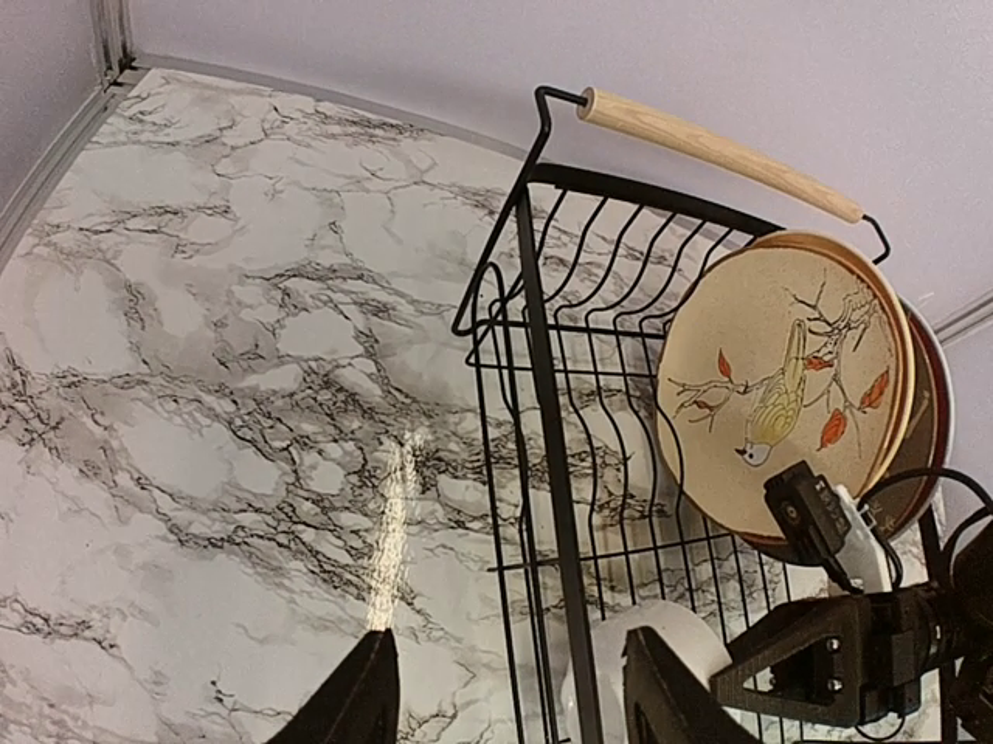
Compute the lateral displacement of the bird at 768,389 from the center of the fingertips.
Just about 168 mm right.
How far is the bird at 768,389 from where the picture was taken?
About 310 mm from the camera.
